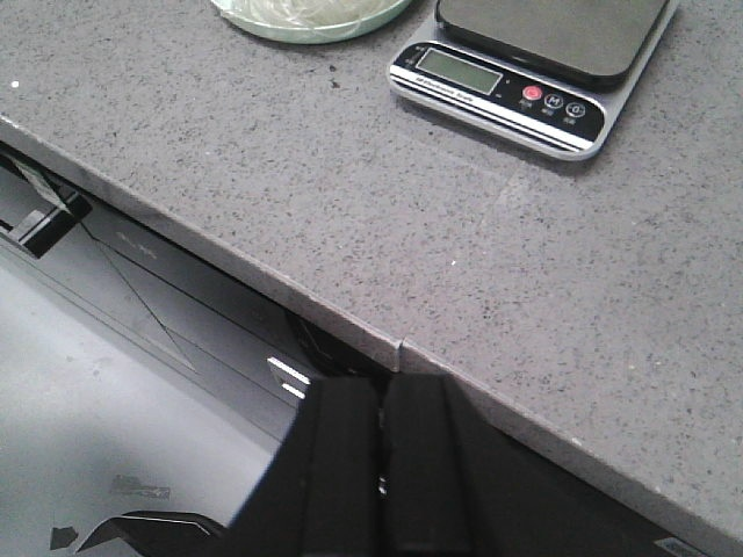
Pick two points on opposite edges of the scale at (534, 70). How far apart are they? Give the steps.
Real size ≈ 16.0 cm
Edge pixels: (388, 81), (637, 81)
Size in the image = 637 − 388 = 249 px
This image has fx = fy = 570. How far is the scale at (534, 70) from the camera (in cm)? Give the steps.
Distance = focal length × real size ÷ size in the image = 570 × 16.0 ÷ 249 = 36.6 cm
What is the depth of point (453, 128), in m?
0.382
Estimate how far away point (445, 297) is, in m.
0.317
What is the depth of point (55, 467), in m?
1.115
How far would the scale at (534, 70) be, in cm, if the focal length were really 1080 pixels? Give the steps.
Distance = focal length × real size ÷ size in the image = 1080 × 16.0 ÷ 249 = 69.4 cm
